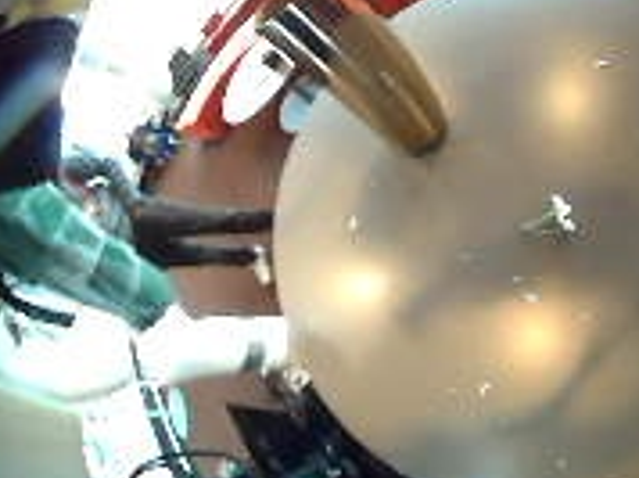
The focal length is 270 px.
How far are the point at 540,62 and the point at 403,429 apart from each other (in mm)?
553

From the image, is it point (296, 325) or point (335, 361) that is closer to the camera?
point (335, 361)

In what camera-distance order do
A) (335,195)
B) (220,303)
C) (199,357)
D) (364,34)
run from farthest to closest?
(220,303) → (335,195) → (199,357) → (364,34)

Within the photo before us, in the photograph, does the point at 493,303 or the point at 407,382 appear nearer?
the point at 493,303

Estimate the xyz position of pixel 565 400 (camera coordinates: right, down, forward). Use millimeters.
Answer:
(251, 183, 185)

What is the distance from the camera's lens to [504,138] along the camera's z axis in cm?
28.3

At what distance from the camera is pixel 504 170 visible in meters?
0.280

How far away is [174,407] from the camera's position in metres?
2.743

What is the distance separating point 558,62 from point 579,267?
0.288 m

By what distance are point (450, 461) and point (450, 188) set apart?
0.362m

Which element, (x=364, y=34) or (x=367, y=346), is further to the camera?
(x=367, y=346)

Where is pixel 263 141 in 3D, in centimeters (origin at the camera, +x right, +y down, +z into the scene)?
(-49.8, -82.3, 224.5)

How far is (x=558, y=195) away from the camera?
0.753 ft

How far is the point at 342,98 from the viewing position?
11.36 inches

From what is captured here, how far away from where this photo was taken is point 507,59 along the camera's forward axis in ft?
0.939

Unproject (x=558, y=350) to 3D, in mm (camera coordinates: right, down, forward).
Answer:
(247, 126, 205)

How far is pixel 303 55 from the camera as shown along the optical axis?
231 mm

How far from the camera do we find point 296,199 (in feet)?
1.784

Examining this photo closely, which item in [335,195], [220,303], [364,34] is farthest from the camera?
[220,303]

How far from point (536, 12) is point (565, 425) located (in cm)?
59.6

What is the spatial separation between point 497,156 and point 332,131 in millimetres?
323

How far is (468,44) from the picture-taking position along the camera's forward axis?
0.336m

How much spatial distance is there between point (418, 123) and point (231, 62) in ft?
8.764
